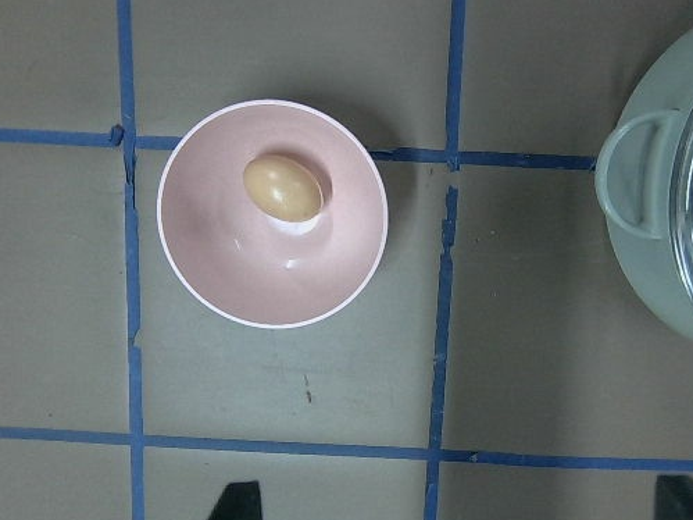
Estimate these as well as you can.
If the gripper's fingertips can go 0.2 metres, is the egg too far away to reach in a straight line? (Y/N)
Y.

Tell me: which way should the gripper move sideways to line up with the pink bowl located at 263,270, left or right?
Left.

Which is it in the photo: is the egg up or down from the pink bowl located at 263,270?
Up.

